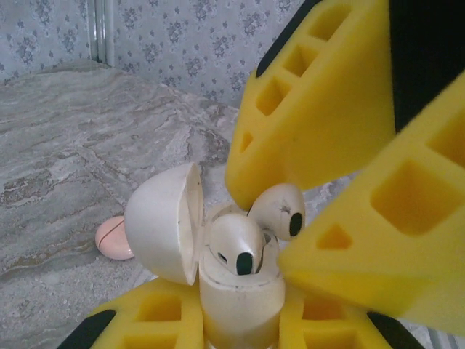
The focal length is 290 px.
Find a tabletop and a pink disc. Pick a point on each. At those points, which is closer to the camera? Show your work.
Tabletop: pixel (65, 131), depth ≈ 42.8 cm
Pink disc: pixel (112, 238), depth ≈ 28.0 cm
Depths: 28.0 < 42.8
Closer to the camera: pink disc
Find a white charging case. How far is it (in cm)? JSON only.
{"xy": [240, 291], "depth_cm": 5.6}
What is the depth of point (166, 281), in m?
0.07
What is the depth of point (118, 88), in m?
0.57
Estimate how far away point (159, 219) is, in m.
0.06
